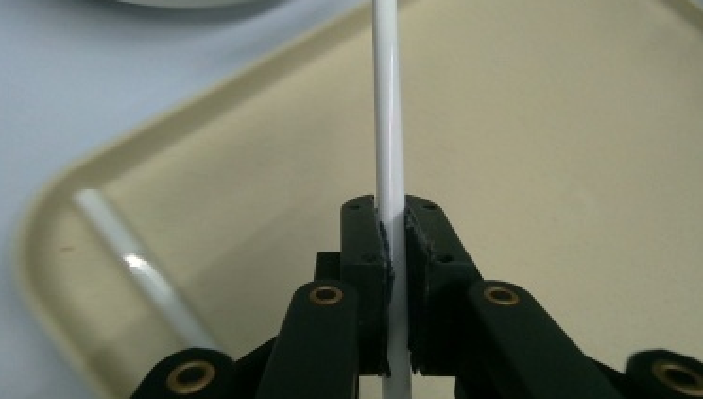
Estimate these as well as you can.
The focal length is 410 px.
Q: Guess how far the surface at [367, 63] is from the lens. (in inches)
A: 8.0 inches from the camera.
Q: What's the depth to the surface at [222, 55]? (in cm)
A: 19.1 centimeters.
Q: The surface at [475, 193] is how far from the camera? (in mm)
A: Roughly 184 millimeters.
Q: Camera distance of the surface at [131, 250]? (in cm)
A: The camera is 14.1 centimeters from the surface at [131, 250].
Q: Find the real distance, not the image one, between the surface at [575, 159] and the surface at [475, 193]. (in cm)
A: About 6.4 centimeters.
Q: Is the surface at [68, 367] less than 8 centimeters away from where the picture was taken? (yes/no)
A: no
